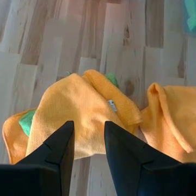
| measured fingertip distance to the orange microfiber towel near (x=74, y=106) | 19.7 cm |
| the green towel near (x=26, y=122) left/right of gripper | Left |
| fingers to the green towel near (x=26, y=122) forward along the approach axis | 19.4 cm |
